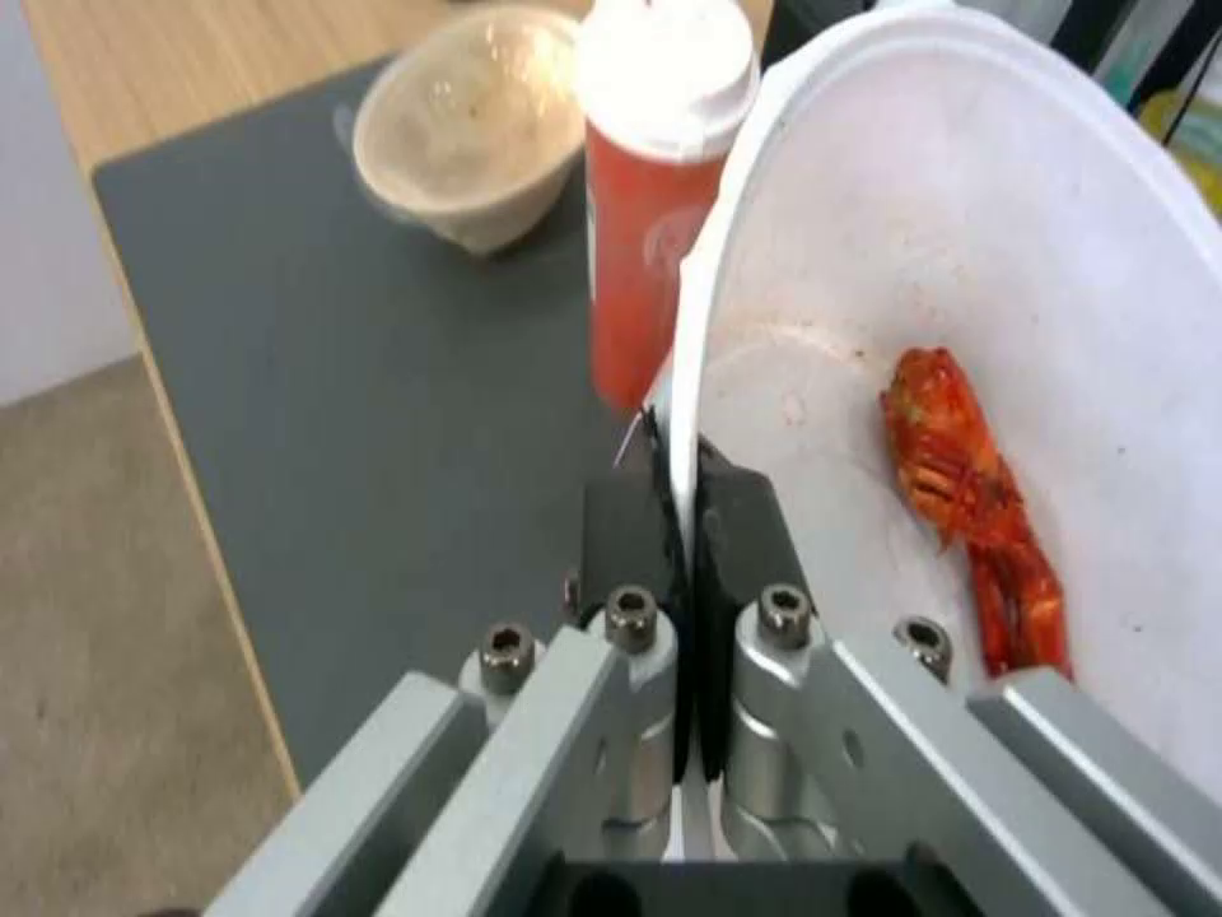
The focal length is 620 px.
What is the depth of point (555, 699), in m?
0.073
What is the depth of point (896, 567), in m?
0.206
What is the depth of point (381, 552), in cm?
37.0
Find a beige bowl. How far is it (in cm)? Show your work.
Location: (469, 131)
Edges: (382, 73), (575, 159)
Size in pixels = √((575 - 382)² + (159 - 73)²) = 211 px
Actual size ≈ 15.3 cm
Depth = focal length · actual size / size in pixels = 620 · 15.3 / 211 = 45.0 cm
